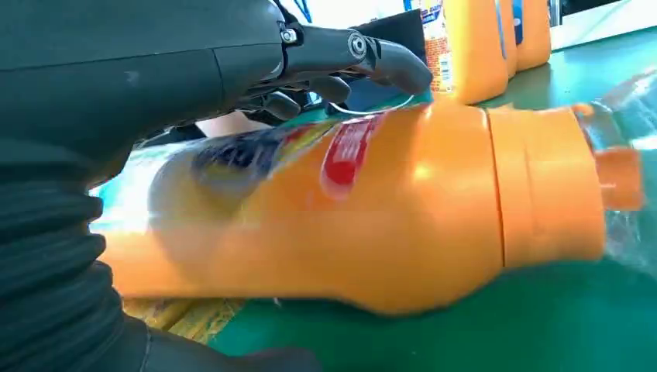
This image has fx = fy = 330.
Q: Guess how far pixel [472, 204] is from the lens. Roughly is fine. Write numbers in words.
A: eleven centimetres
